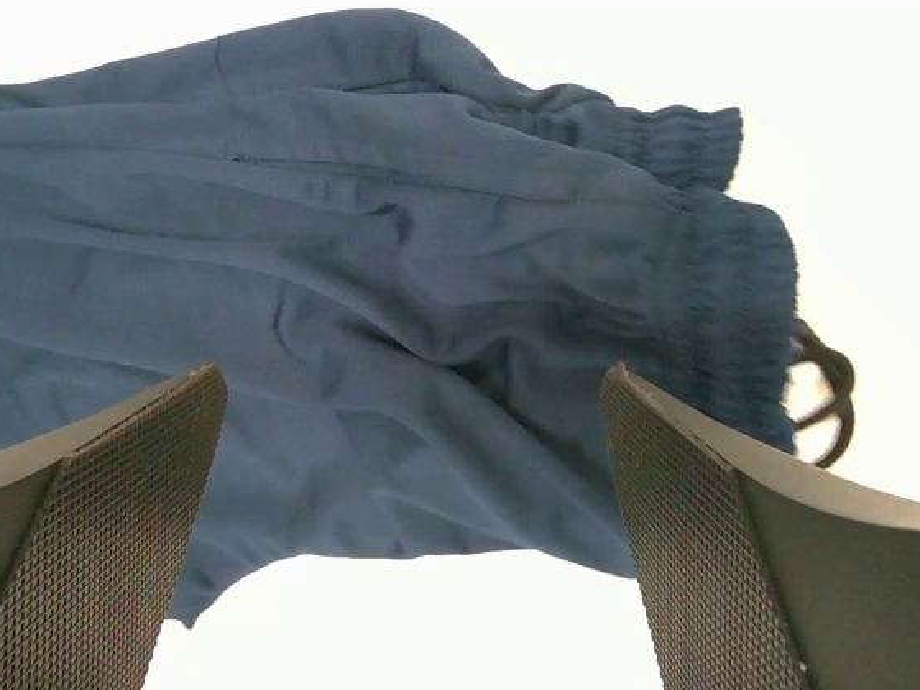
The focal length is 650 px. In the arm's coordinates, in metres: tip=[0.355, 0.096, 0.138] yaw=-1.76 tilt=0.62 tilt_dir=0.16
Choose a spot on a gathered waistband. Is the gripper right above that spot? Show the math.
Gathered waistband: at (717, 280)
Going straight down, the gripper lands at: (484, 272)
Offset right in the picture: about 0.078 m
Offset up in the picture: about 0.008 m
Picture right, in the arm's axes = (cos(yaw), sin(yaw)) = (cos(-1.76), sin(-1.76)) = (-0.188, -0.982)
Picture up, in the arm's axes = (-sin(yaw), cos(yaw)) = (0.982, -0.188)
Move = offset right * picture right + offset up * picture up = 0.078 * (-0.188, -0.982) + 0.008 * (0.982, -0.188) = (-0.007, -0.078) m
Goal = tip + move = (0.355, 0.096) + (-0.007, -0.078) = (0.348, 0.018) m
Length of the move = sqrt((-0.007)^2 + (-0.078)^2) = 0.078 m
Lined up (within 0.02 m)? 0.078 >= 0.02, so no
